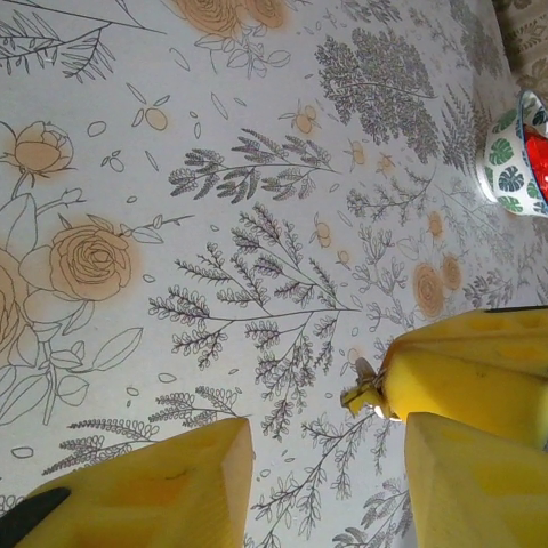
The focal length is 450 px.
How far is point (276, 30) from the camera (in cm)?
24.3
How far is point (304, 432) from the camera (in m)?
0.20
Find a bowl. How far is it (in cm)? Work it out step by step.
Location: (508, 183)
Endpoints: (508, 109), (529, 215)
Size in pixels = sqrt((529 - 508)^2 + (215 - 109)^2) = 108 px
Physical size ≈ 9.2 cm
Depth = focal length * physical size / size in pixels = 450 * 9.2 / 108 = 38.3 cm
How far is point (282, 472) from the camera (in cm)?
19.2
